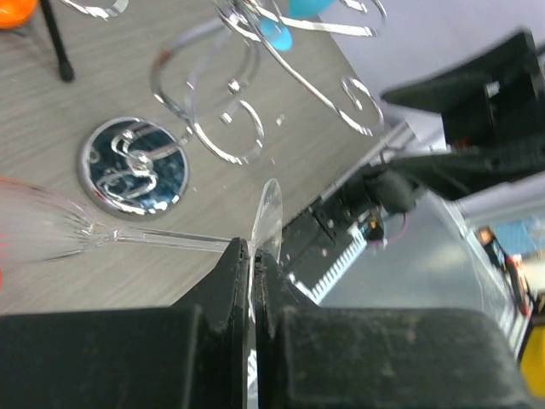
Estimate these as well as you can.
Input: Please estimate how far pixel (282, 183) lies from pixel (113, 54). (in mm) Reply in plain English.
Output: About 330 millimeters, straight-line.
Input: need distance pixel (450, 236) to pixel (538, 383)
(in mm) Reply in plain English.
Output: Around 1583 millimeters, point to point.
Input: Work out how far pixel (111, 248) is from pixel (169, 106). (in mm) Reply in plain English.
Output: I'd say 234 millimeters.
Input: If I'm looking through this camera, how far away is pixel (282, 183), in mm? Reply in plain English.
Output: It's about 640 millimeters away.
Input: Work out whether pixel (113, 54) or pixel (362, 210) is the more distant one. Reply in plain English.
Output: Pixel (362, 210), I'd say.
